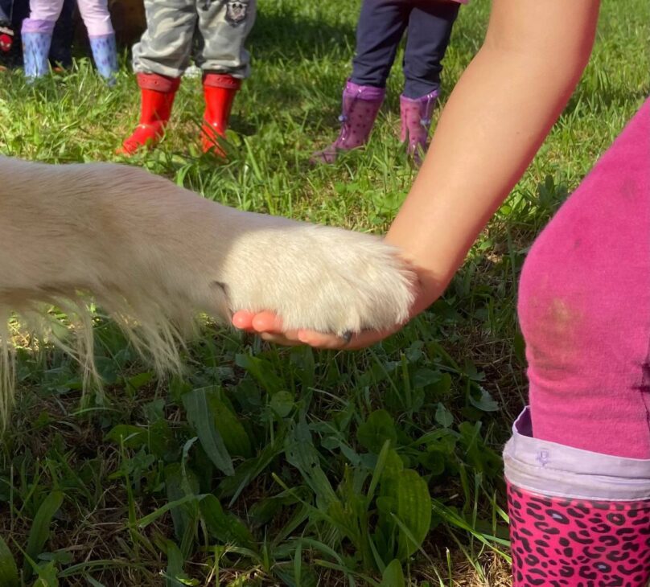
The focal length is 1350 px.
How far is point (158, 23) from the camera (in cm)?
315.7
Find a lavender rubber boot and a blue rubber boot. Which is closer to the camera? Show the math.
Lavender rubber boot: pixel (353, 120), depth ≈ 313.7 cm
Blue rubber boot: pixel (105, 56), depth ≈ 389.2 cm
Depths: 313.7 < 389.2
Answer: lavender rubber boot
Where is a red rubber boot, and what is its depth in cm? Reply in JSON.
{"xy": [152, 111], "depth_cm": 311.1}
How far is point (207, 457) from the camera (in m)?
2.03
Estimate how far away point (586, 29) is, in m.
1.87
